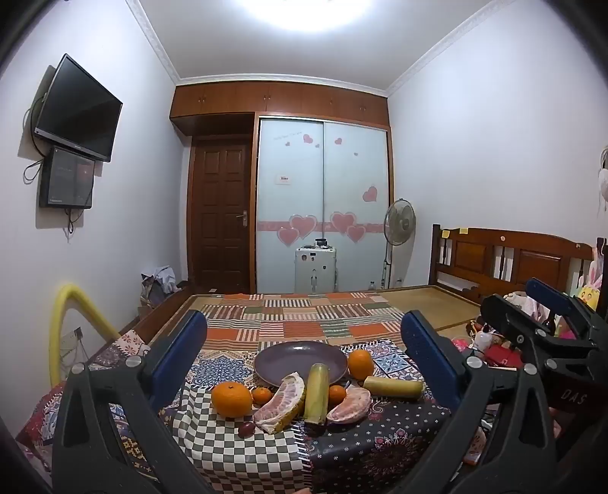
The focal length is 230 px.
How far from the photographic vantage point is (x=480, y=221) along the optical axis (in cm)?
124.2

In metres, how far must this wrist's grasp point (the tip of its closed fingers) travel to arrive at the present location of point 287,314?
1.146

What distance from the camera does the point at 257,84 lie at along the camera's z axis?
2.111 metres

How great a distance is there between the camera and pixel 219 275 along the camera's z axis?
282.2 cm

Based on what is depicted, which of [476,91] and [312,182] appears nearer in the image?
[476,91]

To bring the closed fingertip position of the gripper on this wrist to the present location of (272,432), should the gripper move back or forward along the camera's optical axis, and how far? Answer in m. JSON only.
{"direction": "forward", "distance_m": 0.124}

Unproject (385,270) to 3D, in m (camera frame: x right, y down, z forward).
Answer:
(0.838, 0.266, 2.313)

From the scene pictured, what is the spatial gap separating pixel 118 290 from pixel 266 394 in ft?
5.316

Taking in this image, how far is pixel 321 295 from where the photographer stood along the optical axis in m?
1.560

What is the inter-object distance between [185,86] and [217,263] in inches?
88.23

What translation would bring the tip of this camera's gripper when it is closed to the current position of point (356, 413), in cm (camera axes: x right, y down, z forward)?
(7.7, 21.5, 14.5)

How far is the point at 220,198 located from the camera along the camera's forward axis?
2.760 metres

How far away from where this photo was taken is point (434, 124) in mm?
1608

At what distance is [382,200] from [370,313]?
5.215ft

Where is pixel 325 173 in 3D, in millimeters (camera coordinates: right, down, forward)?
(213, -741, 2353)

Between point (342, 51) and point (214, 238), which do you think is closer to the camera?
point (342, 51)

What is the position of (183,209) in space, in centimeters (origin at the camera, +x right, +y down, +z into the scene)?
(-156.0, -46.1, 269.7)

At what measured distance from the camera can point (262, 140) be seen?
87.80 inches

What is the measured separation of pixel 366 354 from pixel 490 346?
1.973ft

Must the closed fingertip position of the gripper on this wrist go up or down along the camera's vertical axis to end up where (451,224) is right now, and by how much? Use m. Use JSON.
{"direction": "up", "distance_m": 0.191}

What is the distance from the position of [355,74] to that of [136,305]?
3.137 m

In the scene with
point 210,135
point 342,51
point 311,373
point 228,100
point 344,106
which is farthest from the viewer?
point 210,135

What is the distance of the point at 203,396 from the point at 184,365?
1.135ft

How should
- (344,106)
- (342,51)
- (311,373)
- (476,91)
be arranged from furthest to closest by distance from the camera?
(344,106), (342,51), (476,91), (311,373)

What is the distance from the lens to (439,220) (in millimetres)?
1698

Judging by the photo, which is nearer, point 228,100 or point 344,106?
point 228,100

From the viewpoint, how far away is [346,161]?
7.775 ft
